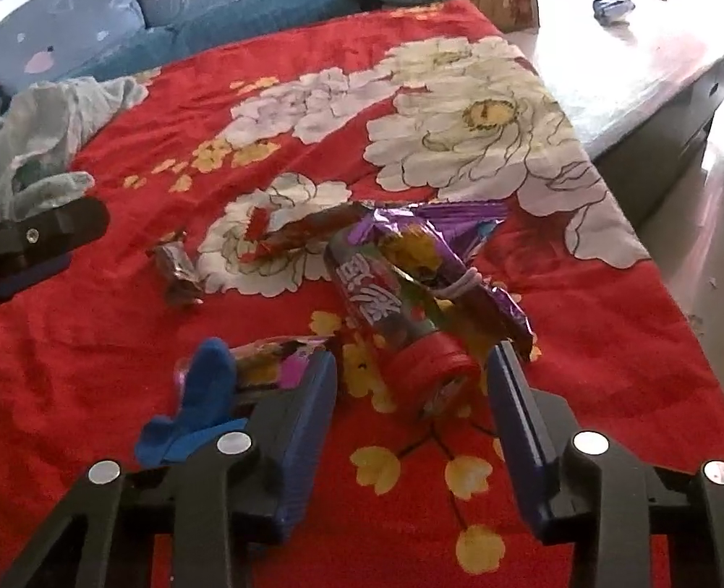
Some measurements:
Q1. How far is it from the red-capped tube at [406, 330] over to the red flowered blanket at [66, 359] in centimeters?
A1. 20.9

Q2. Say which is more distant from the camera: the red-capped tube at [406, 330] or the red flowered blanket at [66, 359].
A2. red flowered blanket

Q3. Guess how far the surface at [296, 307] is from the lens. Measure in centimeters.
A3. 21.9

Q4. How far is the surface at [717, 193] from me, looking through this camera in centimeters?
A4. 97.6

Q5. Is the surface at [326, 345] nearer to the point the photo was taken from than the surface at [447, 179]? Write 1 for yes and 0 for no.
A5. 1

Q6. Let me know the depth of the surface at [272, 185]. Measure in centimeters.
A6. 30.0

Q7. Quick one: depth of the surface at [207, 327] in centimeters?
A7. 22.2

